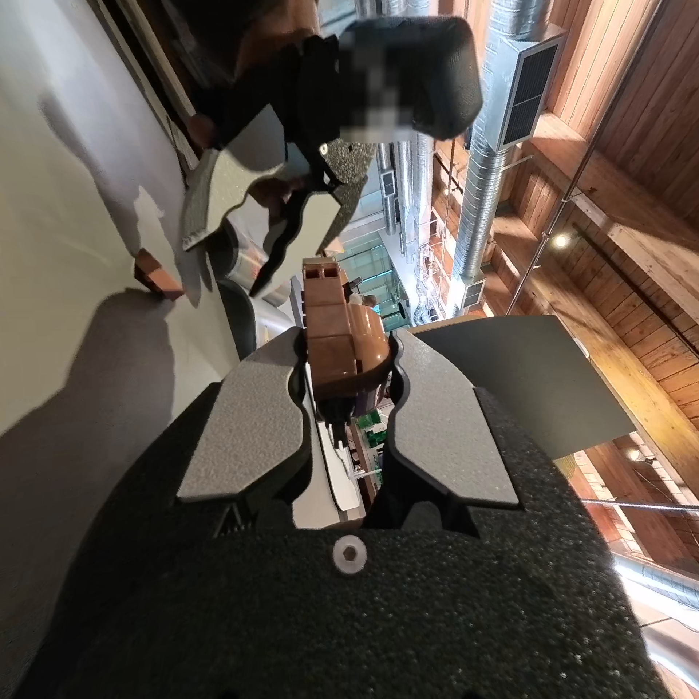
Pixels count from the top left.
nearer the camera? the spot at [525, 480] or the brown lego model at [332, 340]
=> The spot at [525, 480].
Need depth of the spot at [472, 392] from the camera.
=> 9.2 cm.
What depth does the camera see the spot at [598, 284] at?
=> 313.6 cm.
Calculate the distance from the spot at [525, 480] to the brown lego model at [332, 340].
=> 6.9 cm.
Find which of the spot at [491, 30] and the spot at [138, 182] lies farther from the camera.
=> The spot at [491, 30].
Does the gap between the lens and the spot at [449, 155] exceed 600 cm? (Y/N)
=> N.
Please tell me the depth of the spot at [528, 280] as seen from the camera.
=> 366.6 cm.
